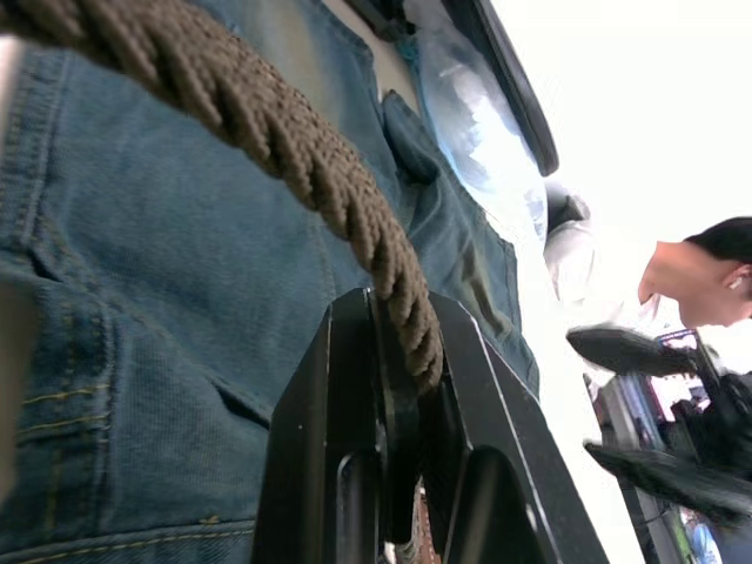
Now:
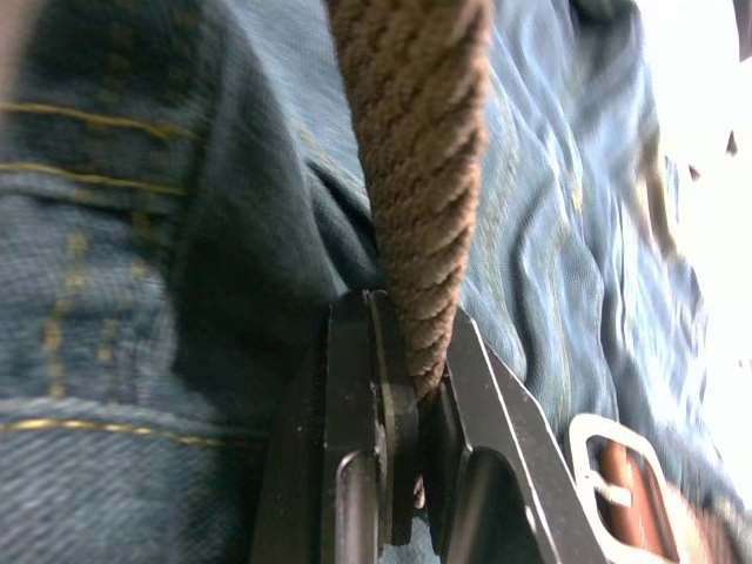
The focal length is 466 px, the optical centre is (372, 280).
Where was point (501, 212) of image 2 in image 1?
hidden
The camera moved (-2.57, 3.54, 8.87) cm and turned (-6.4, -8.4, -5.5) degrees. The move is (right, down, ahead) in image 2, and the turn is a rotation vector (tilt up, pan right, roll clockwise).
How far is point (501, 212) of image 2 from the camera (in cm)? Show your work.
Match in image 1: hidden, so can't triangulate
Estimated depth: about 16.4 cm
